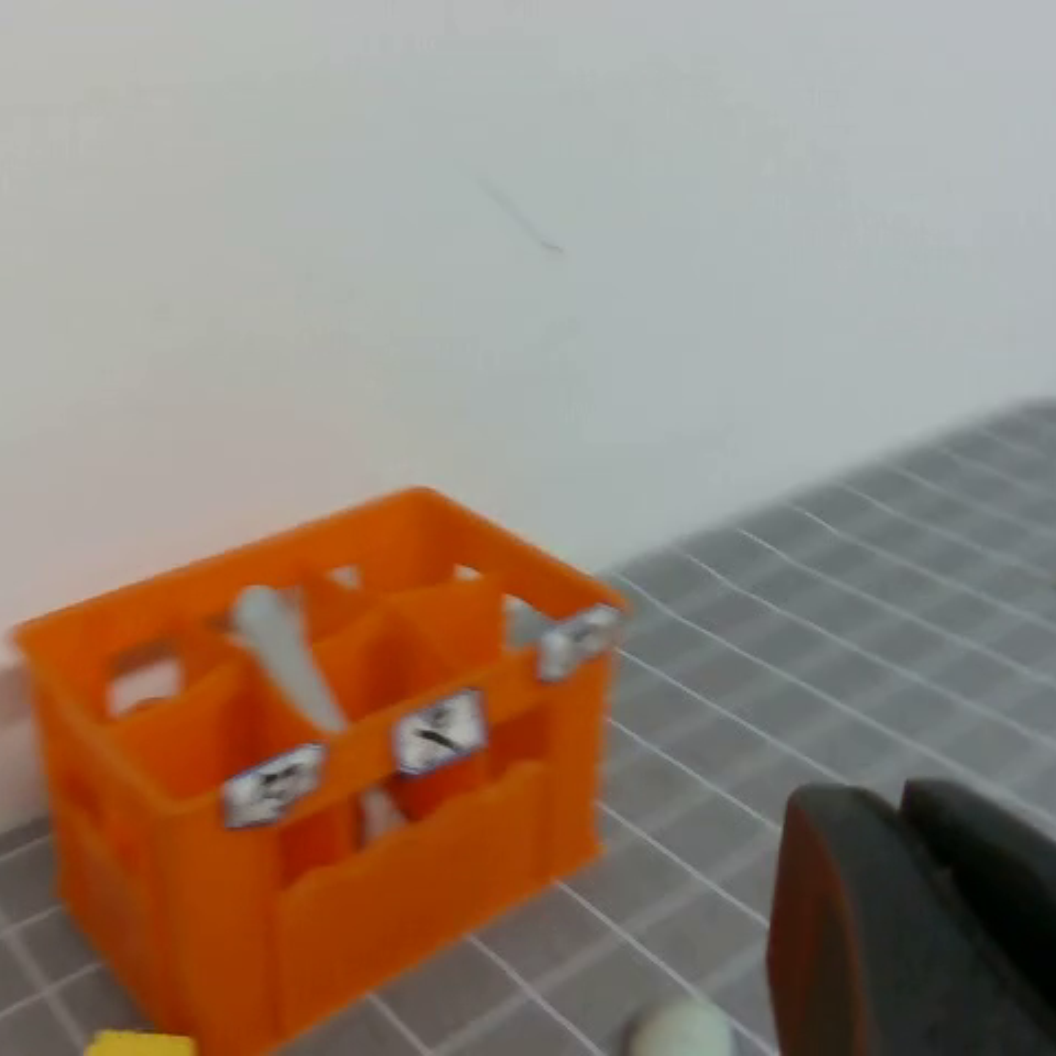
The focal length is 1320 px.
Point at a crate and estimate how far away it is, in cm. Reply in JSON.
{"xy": [240, 933], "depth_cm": 46.6}
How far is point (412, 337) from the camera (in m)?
0.631
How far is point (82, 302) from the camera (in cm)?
53.1
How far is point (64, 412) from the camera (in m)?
0.547
